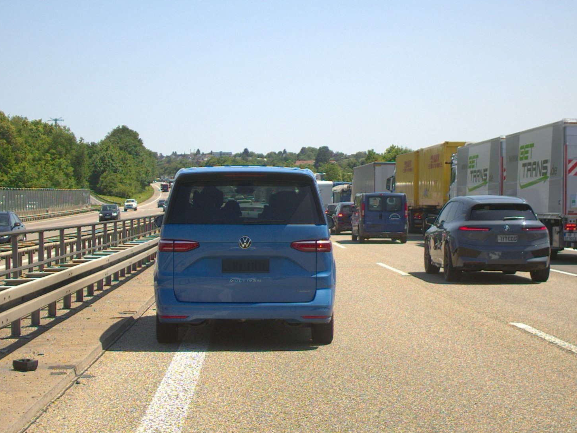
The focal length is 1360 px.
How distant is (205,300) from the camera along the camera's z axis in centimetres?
1338

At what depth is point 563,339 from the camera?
15.3 meters

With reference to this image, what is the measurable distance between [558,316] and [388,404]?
8.92m

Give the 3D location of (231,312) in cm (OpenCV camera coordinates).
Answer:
(-56, 94, 1331)

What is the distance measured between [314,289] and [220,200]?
1957 mm

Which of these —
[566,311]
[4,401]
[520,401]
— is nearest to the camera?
[4,401]

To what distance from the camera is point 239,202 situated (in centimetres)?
1372

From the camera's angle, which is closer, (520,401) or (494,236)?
(520,401)

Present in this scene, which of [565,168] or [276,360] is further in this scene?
[565,168]

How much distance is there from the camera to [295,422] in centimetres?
925

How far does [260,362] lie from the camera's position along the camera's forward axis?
12.8 metres

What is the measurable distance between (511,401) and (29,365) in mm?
3889

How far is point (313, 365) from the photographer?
12593 millimetres

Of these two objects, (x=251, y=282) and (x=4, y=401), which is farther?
(x=251, y=282)

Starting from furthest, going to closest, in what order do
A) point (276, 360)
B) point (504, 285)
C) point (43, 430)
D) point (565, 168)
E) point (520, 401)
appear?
1. point (565, 168)
2. point (504, 285)
3. point (276, 360)
4. point (520, 401)
5. point (43, 430)

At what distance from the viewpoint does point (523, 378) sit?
1178cm

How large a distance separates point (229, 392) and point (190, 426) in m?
1.77

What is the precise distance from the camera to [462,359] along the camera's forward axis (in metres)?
13.2

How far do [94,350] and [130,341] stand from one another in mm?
1690

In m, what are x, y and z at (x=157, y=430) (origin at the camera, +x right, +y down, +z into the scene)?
(-0.86, 1.41, 8.96)

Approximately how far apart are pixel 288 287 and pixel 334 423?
4076mm

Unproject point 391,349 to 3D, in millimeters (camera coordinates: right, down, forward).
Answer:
(1062, 1362, 14026)

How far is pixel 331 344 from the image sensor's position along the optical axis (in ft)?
46.0
